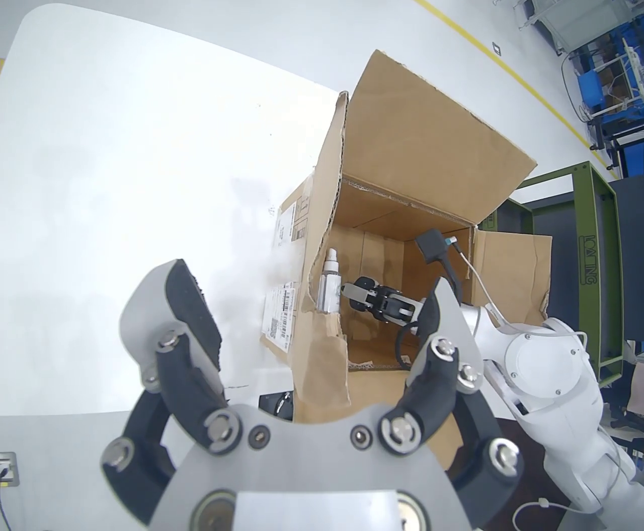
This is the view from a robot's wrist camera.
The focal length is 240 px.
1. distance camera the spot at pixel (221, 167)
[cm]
39.0 centimetres
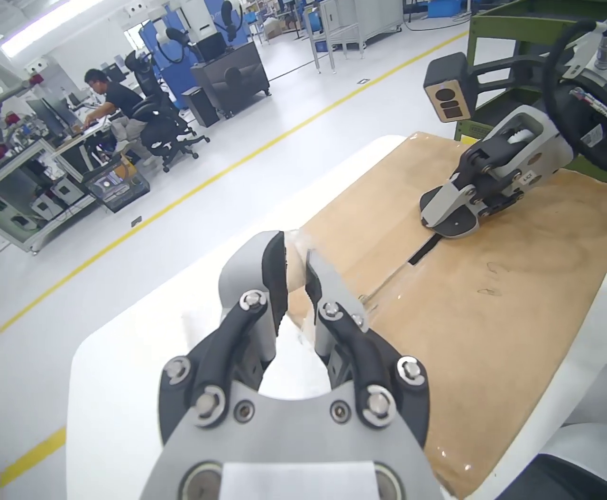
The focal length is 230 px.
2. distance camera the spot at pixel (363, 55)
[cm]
310.4 centimetres
